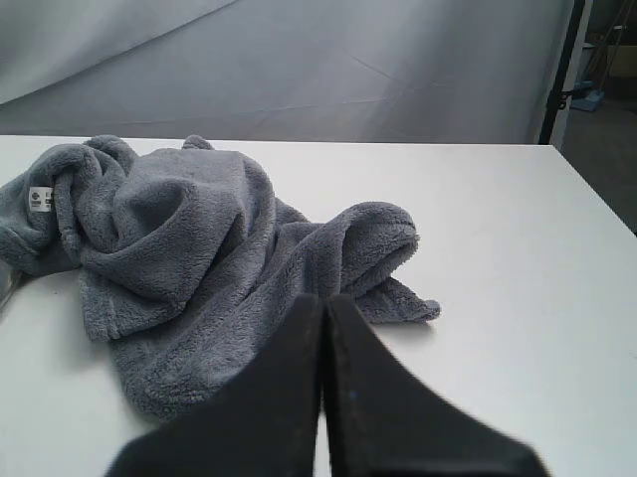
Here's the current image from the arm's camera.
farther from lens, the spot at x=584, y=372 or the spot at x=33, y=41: spot at x=33, y=41
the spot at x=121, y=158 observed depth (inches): 20
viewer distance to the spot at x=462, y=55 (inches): 42
